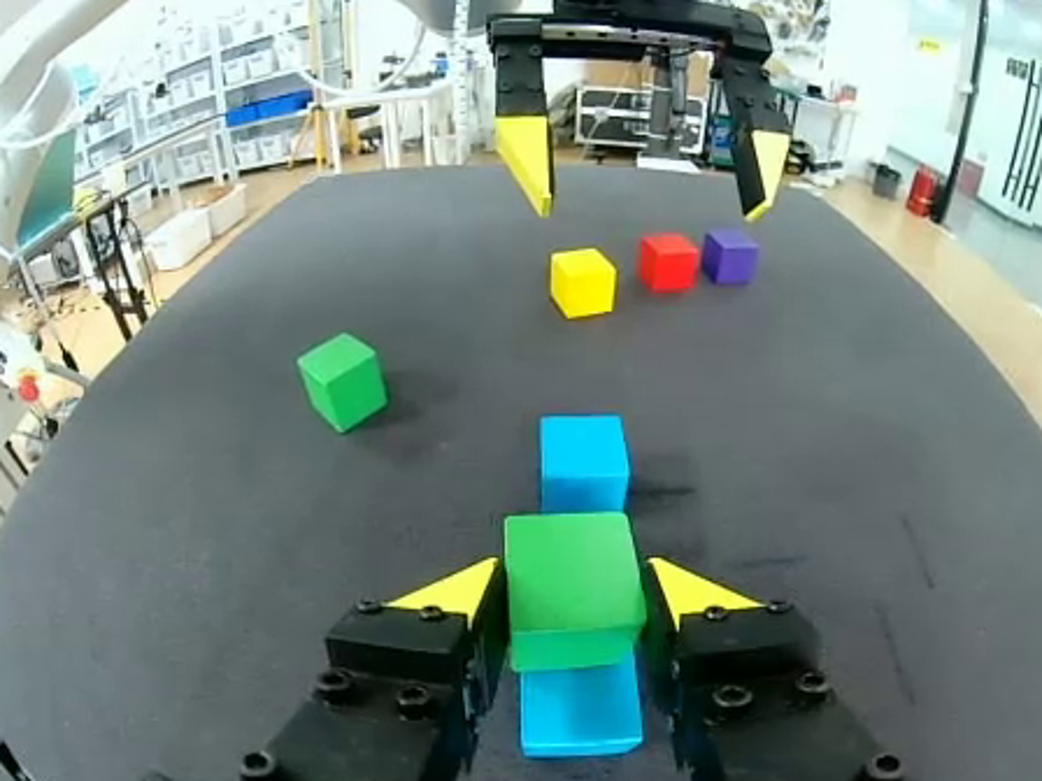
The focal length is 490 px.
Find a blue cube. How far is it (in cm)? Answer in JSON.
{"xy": [584, 452], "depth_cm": 17.2}
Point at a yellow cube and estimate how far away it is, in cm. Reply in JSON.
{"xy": [584, 277], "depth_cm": 28.3}
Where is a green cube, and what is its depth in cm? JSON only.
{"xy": [568, 561], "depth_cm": 10.0}
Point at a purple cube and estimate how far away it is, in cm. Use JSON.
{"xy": [729, 259], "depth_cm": 33.3}
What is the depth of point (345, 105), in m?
1.751
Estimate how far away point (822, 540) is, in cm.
17.8
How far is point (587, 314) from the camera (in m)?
0.298
